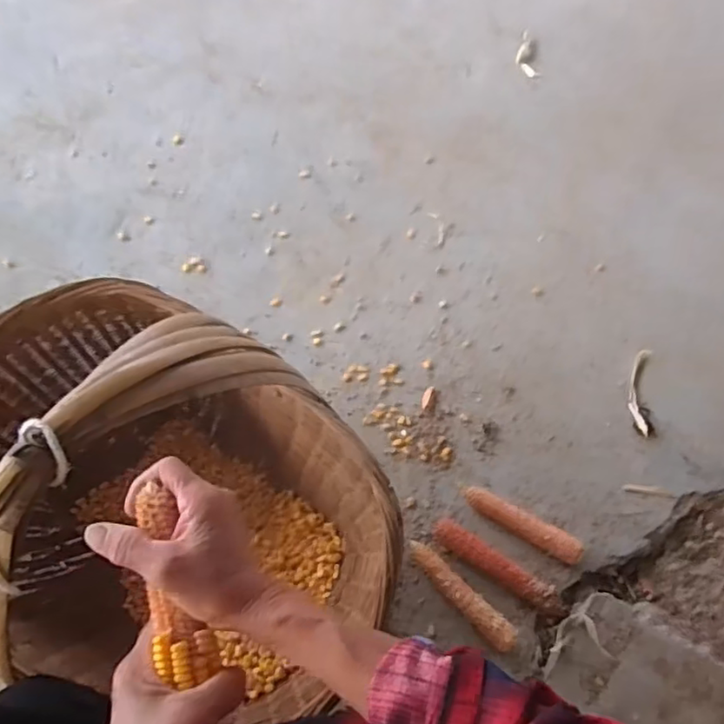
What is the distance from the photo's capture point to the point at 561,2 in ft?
4.701

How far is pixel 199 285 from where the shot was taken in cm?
106.9

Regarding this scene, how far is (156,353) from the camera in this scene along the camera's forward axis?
0.529 m

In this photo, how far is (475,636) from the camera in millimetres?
767

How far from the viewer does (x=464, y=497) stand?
89.2 centimetres

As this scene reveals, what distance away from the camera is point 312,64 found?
131.9 cm

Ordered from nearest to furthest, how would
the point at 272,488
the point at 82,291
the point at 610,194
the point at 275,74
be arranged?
the point at 82,291 → the point at 272,488 → the point at 610,194 → the point at 275,74

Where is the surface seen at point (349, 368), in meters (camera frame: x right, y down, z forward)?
(-0.017, 0.017, 0.994)

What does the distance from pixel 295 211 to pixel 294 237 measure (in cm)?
5.8

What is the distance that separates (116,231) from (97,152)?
0.192m

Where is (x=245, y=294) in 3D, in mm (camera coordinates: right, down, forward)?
(-188, -101, 1057)

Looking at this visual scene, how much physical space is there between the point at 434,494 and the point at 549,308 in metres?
0.386

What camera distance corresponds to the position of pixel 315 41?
135.2cm

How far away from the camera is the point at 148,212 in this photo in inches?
44.54

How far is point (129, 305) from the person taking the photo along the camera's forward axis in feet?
2.613

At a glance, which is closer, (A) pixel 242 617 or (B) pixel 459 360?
(A) pixel 242 617

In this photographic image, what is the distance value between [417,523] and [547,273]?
50.6cm

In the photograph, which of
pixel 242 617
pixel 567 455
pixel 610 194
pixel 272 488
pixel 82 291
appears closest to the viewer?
pixel 242 617

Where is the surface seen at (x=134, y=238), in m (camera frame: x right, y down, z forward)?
(-0.374, -0.193, 1.092)

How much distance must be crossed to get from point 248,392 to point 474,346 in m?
0.398

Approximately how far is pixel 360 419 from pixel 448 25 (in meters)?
0.894

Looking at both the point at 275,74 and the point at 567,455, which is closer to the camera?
the point at 567,455
